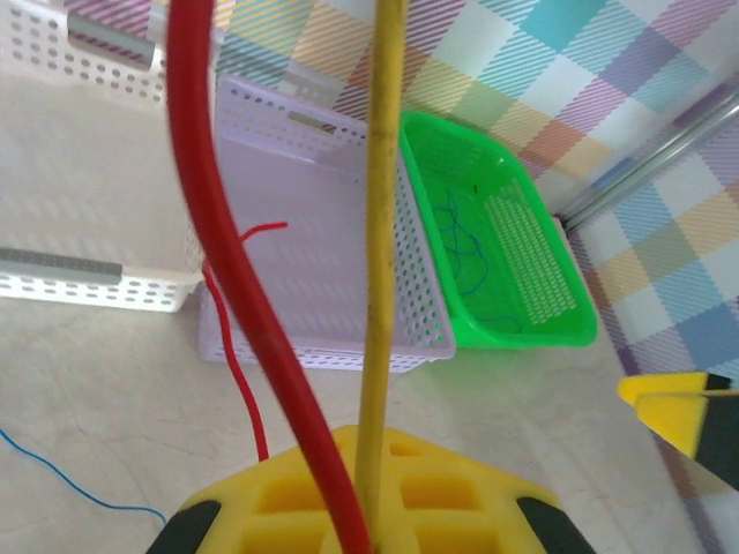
what's the gap in depth from the surface at (71, 423) to the surface at (458, 241)
[cm]

Roughly 36.9 centimetres.

Would you say the surface at (72, 328) sits under 20 centimetres away from the camera? Yes or no?

No

Where along the depth axis is the surface at (38, 523), counting from the camera, in cm?

I'd estimate 30.5 centimetres.

